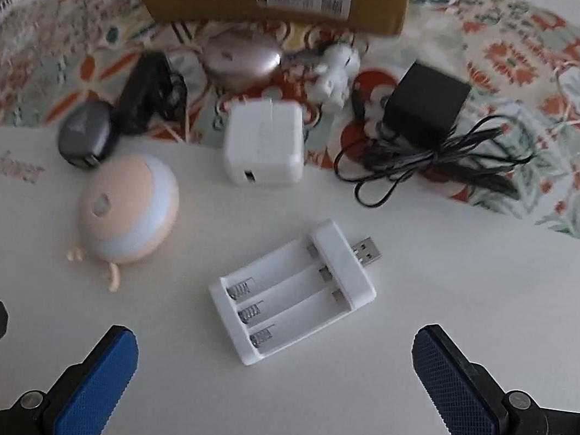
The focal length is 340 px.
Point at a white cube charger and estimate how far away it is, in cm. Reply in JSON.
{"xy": [263, 148], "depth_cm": 17.7}
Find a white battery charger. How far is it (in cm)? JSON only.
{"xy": [294, 291], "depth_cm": 17.6}
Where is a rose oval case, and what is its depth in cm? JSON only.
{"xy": [242, 56], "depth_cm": 20.4}
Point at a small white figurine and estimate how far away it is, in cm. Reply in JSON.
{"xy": [335, 73], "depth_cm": 19.4}
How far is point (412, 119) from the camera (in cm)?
17.6
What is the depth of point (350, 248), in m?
0.167
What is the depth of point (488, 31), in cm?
22.1
